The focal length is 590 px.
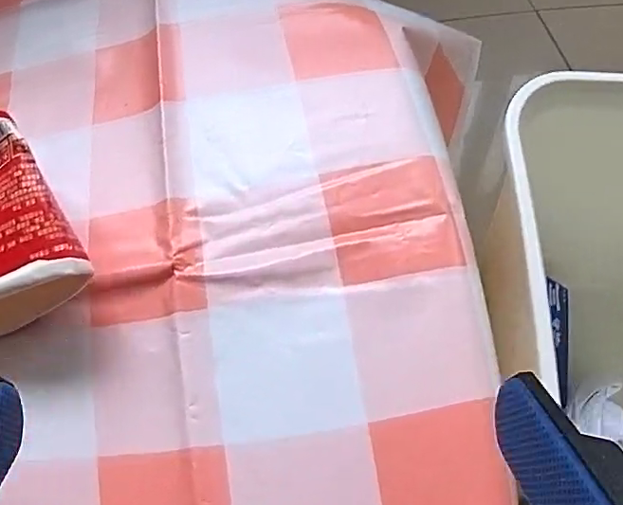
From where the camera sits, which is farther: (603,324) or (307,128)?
(603,324)

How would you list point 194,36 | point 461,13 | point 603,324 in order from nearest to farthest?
point 194,36 → point 603,324 → point 461,13

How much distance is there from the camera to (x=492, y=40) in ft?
2.095

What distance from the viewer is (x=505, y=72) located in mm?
618

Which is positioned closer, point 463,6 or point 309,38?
point 309,38

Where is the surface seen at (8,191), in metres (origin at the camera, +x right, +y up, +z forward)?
(-0.124, 0.024, 0.216)

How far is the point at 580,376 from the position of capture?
1.425 ft

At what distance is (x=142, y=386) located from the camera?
23.1 centimetres

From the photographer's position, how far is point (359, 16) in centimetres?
31.3

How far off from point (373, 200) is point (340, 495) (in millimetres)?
128

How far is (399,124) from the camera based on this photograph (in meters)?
0.277

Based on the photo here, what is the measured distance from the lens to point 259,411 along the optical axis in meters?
0.225

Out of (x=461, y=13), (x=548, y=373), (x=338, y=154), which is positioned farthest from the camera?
(x=461, y=13)

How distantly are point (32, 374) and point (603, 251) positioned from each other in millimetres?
399

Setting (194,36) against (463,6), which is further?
(463,6)

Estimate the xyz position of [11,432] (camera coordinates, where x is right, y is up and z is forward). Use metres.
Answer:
(-0.058, -0.036, 0.100)

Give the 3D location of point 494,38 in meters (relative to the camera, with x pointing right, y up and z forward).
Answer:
(0.222, 0.250, 0.640)

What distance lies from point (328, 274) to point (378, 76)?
0.369 ft

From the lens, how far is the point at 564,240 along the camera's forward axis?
1.337ft

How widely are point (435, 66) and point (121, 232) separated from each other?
0.221 meters

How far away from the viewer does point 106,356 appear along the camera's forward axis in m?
0.237

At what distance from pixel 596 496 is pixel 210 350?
181 millimetres

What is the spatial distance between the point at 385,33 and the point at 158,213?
15.9cm
